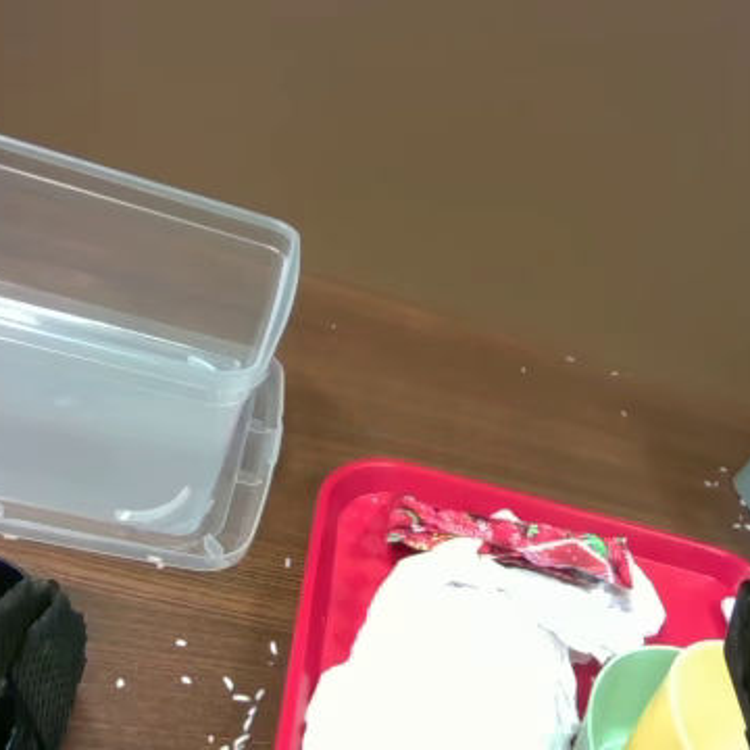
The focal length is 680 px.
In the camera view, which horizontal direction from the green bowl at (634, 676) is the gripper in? left
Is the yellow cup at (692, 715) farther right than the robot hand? yes
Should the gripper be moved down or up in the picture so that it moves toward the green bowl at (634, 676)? down
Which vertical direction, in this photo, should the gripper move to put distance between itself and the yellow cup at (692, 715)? up
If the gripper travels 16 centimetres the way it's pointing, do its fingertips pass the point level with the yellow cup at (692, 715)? yes
